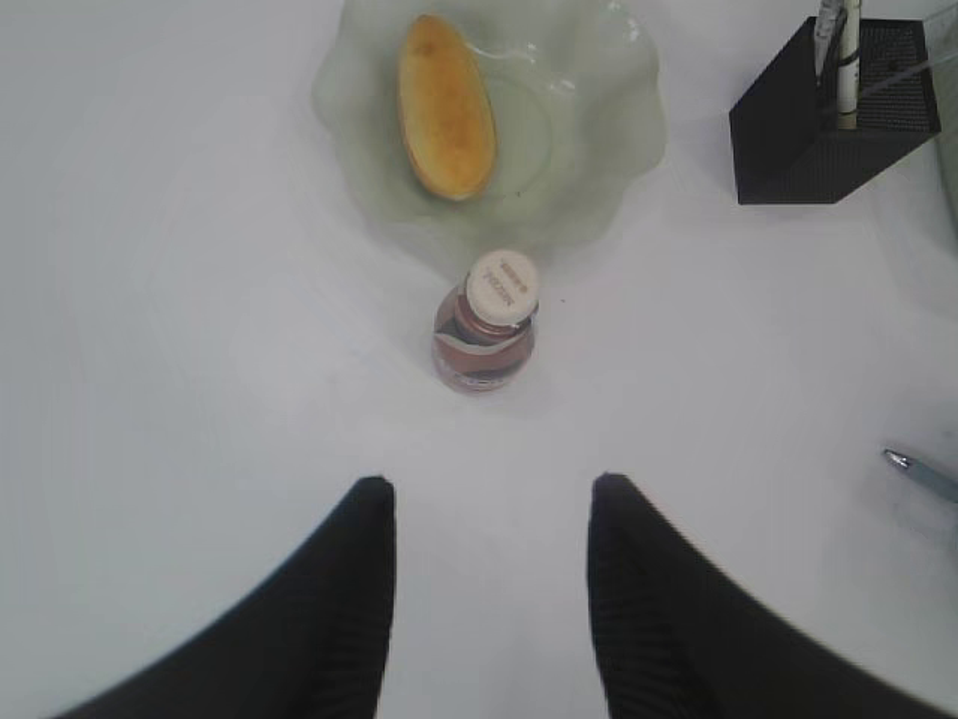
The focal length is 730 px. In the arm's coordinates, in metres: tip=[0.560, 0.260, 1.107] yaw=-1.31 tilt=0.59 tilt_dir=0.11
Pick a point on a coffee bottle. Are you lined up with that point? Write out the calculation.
Coffee bottle: at (487, 318)
Where the gripper would land: (427, 506)
Gap right in the image ~ 0.019 m
Gap up in the image ~ 0.082 m
Image right, in the arm's axes = (cos(yaw), sin(yaw)) = (cos(-1.31), sin(-1.31)) = (0.258, -0.966)
Image up, in the arm's axes = (-sin(yaw), cos(yaw)) = (0.966, 0.258)
Move = gap right * image right + gap up * image up = 0.019 * (0.258, -0.966) + 0.082 * (0.966, 0.258) = (0.084, 0.003) m
Target = tip + move = (0.560, 0.260) + (0.084, 0.003) = (0.644, 0.263) m
Distance to move = sqrt(0.084**2 + 0.003**2) = 0.084 m
Lined up (within 0.02 m)? 0.084 >= 0.02, so no
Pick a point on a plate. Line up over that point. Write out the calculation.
Plate: at (606, 135)
Where the gripper would land: (427, 506)
Gap right in the image ~ 0.112 m
Gap up in the image ~ 0.241 m
Image right, in the arm's axes = (cos(yaw), sin(yaw)) = (cos(-1.31), sin(-1.31)) = (0.258, -0.966)
Image up, in the arm's axes = (-sin(yaw), cos(yaw)) = (0.966, 0.258)
Move = gap right * image right + gap up * image up = 0.112 * (0.258, -0.966) + 0.241 * (0.966, 0.258) = (0.262, -0.046) m
Target = tip + move = (0.560, 0.260) + (0.262, -0.046) = (0.822, 0.214) m
Distance to move = sqrt(0.262**2 + (-0.046)**2) = 0.266 m
Lined up before moving (within 0.02 m)? 0.266 >= 0.02, so no
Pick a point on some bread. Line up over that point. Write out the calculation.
Bread: at (445, 105)
Where the gripper would land: (427, 506)
Gap right in the image ~ 0.002 m
Gap up in the image ~ 0.234 m
Image right, in the arm's axes = (cos(yaw), sin(yaw)) = (cos(-1.31), sin(-1.31)) = (0.258, -0.966)
Image up, in the arm's axes = (-sin(yaw), cos(yaw)) = (0.966, 0.258)
Move = gap right * image right + gap up * image up = 0.002 * (0.258, -0.966) + 0.234 * (0.966, 0.258) = (0.227, 0.058) m
Target = tip + move = (0.560, 0.260) + (0.227, 0.058) = (0.787, 0.318) m
Distance to move = sqrt(0.227**2 + 0.058**2) = 0.234 m
Lined up before moving (within 0.02 m)? 0.234 >= 0.02, so no
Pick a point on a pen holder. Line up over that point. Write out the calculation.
Pen holder: at (816, 143)
Where the gripper would land: (427, 506)
Gap right in the image ~ 0.216 m
Gap up in the image ~ 0.207 m
Image right, in the arm's axes = (cos(yaw), sin(yaw)) = (cos(-1.31), sin(-1.31)) = (0.258, -0.966)
Image up, in the arm's axes = (-sin(yaw), cos(yaw)) = (0.966, 0.258)
Move = gap right * image right + gap up * image up = 0.216 * (0.258, -0.966) + 0.207 * (0.966, 0.258) = (0.256, -0.155) m
Target = tip + move = (0.560, 0.260) + (0.256, -0.155) = (0.816, 0.105) m
Distance to move = sqrt(0.256**2 + (-0.155)**2) = 0.299 m
Lined up before moving (within 0.02 m)? 0.299 >= 0.02, so no
